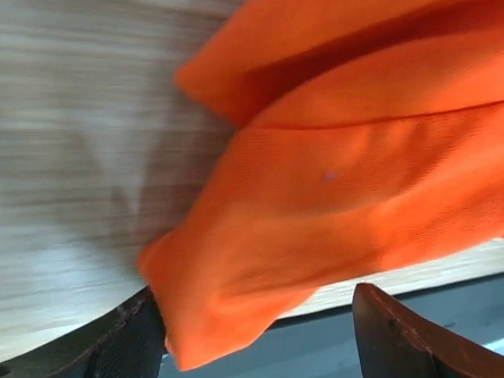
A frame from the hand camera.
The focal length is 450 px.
**Which way to the orange cloth at x=397, y=129 from the tool tip, left or right?
1) left
2) right**
2

**How far away does the orange cloth at x=397, y=129 sit from the point where this was shot?
1) 4 inches
2) 7 inches
3) 2 inches**
1

